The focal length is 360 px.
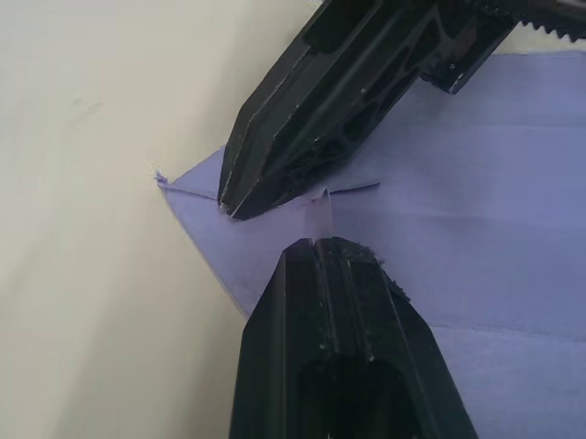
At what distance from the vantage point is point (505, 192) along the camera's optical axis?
10.3cm

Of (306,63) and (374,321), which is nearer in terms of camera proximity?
(374,321)

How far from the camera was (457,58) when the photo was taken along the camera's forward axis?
10.1 cm

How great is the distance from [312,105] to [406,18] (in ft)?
0.098

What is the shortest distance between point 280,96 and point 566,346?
0.292 ft

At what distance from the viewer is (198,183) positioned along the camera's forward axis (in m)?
0.118

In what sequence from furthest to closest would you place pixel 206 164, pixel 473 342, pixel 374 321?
1. pixel 206 164
2. pixel 473 342
3. pixel 374 321

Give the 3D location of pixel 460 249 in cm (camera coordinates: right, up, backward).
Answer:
(4.5, -0.8, -9.8)

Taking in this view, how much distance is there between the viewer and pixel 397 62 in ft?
0.291

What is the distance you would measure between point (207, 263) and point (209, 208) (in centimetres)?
1.7

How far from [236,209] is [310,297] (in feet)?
0.152

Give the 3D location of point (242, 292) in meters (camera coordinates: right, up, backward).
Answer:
(-0.014, -0.020, -0.099)

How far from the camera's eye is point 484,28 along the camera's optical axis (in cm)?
9.8

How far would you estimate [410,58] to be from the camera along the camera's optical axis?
9.0 centimetres

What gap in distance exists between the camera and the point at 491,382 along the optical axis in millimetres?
78

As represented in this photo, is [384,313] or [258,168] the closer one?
[384,313]

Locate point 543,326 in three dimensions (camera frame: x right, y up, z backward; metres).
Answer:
(0.058, -0.025, -0.082)

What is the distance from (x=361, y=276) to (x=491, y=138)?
7.6 centimetres

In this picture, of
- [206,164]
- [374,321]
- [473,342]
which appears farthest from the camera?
[206,164]

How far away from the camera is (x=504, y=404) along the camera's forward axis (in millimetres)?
76

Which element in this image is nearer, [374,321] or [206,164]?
[374,321]

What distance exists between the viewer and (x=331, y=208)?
0.356ft

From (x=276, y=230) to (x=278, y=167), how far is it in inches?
0.84
